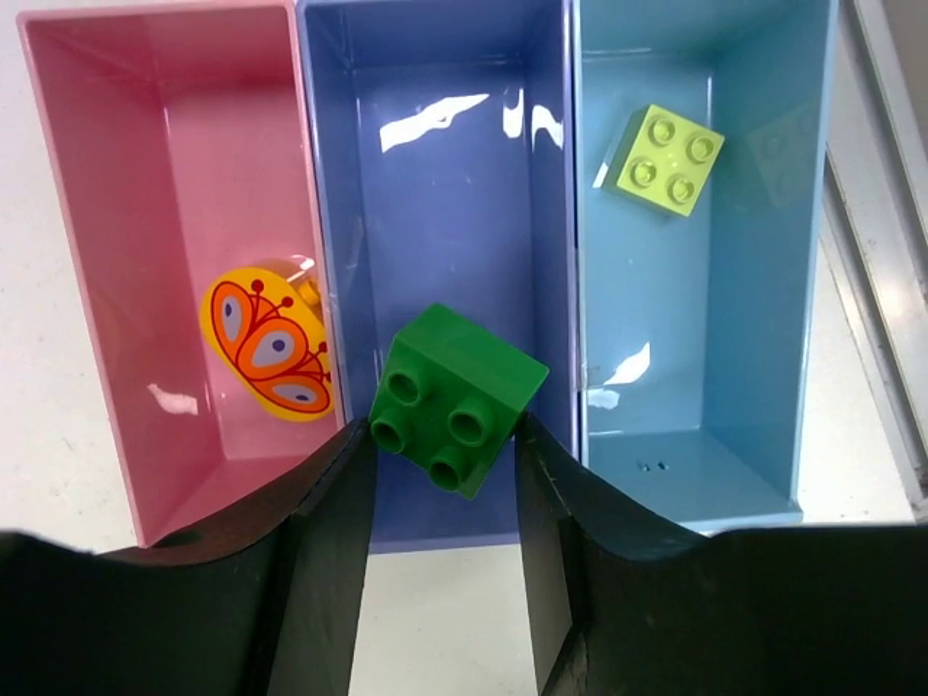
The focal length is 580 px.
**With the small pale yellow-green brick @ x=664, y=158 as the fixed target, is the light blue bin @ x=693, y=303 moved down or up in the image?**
up

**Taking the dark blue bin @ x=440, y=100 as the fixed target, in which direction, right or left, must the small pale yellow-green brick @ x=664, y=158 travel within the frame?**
left

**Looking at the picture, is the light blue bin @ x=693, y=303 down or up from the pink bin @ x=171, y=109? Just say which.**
down

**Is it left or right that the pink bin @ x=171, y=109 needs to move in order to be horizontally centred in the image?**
right

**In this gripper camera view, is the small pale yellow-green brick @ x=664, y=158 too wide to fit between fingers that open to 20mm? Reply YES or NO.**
YES

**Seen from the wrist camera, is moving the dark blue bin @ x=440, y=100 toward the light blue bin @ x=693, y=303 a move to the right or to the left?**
right

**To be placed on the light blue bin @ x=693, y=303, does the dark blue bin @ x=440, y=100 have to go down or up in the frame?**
down

